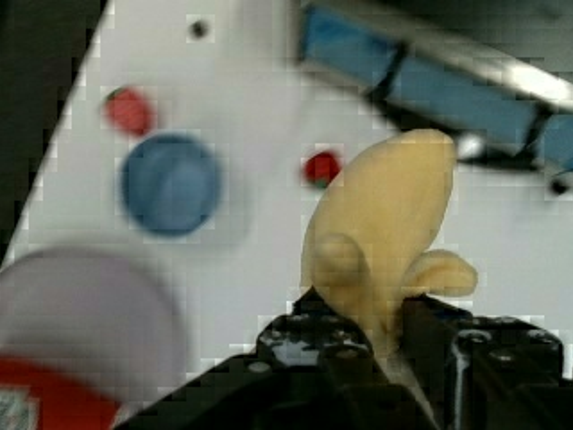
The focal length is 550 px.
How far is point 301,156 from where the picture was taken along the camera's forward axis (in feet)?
1.920

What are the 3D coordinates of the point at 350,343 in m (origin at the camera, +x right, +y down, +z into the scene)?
(0.014, 0.028, 0.124)

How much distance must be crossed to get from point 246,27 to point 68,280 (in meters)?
0.317

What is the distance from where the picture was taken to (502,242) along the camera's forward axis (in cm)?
61.7

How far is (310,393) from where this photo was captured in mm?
101

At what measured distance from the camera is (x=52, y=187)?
55.1cm

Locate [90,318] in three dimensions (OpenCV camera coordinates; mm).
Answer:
(-198, 104, 552)

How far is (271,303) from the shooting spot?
1.916 feet

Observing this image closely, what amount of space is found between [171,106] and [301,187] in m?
0.160

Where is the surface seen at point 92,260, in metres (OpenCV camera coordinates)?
(-0.198, 0.046, 0.556)

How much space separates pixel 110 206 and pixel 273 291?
190 mm

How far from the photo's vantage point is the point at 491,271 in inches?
24.24

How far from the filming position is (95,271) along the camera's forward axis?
1.828ft

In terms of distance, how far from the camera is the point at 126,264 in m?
0.562

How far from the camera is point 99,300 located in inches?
21.89

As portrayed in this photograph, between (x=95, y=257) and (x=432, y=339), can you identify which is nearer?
(x=432, y=339)

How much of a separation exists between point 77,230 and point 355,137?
0.304 m

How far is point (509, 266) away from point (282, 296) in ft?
0.823

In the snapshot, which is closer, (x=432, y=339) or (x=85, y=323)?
(x=432, y=339)

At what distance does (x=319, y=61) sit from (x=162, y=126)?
176 mm

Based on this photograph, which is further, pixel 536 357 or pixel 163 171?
pixel 163 171
